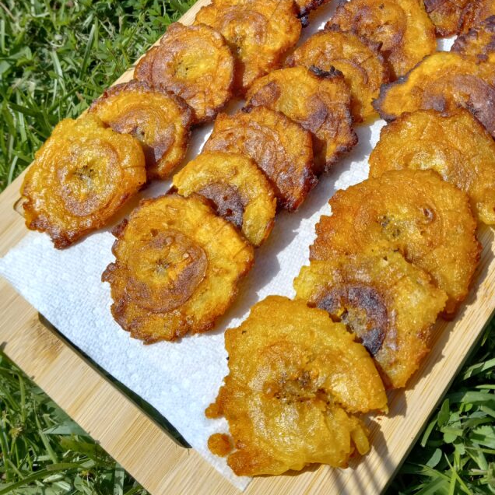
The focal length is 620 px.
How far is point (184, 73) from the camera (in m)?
0.310
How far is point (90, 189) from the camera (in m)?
0.283
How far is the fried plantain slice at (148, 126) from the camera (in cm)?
30.2
